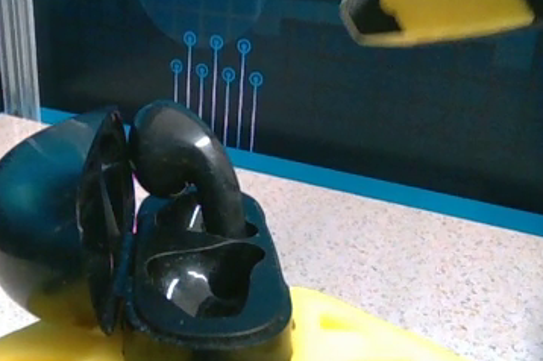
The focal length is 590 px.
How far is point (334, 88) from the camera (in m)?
0.684
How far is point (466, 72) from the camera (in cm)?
61.4
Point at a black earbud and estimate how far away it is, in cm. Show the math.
Location: (176, 152)
Endpoints: (135, 116), (245, 226)
Size in pixels = sqrt((245 - 135)^2 + (226 - 116)^2) = 156 px
Physical size: about 2.3 cm
Distance from the camera = focal length * physical size / size in pixels = 590 * 2.3 / 156 = 8.7 cm
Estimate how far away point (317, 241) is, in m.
0.551
